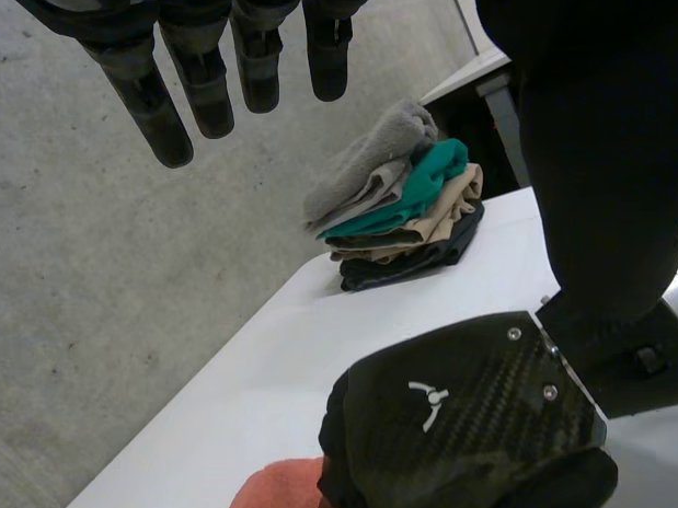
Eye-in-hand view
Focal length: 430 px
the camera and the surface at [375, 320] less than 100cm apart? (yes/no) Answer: yes
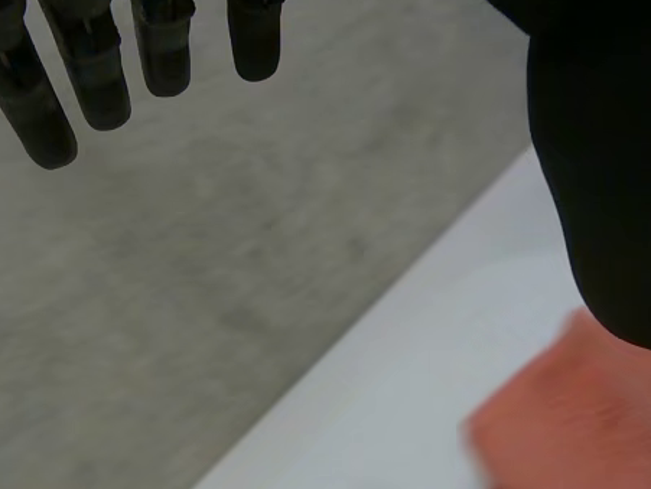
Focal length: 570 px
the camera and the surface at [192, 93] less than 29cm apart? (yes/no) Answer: no
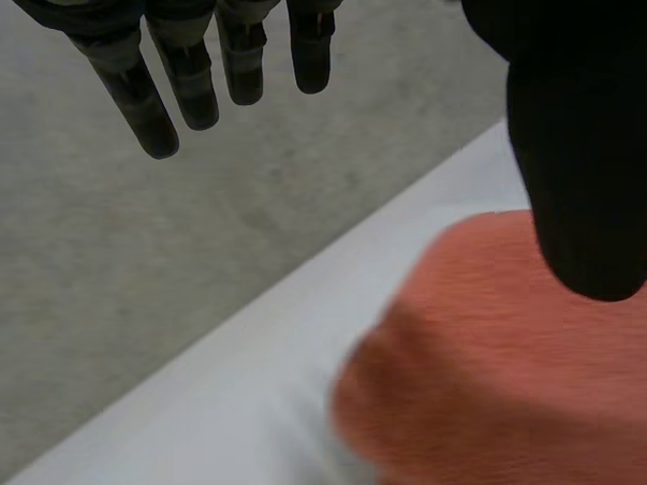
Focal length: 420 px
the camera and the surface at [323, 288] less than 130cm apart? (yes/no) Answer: yes
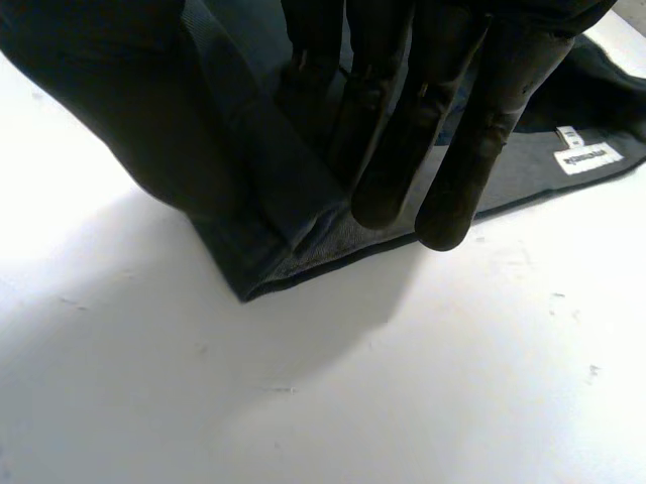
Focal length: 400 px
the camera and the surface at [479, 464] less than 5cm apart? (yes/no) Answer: no
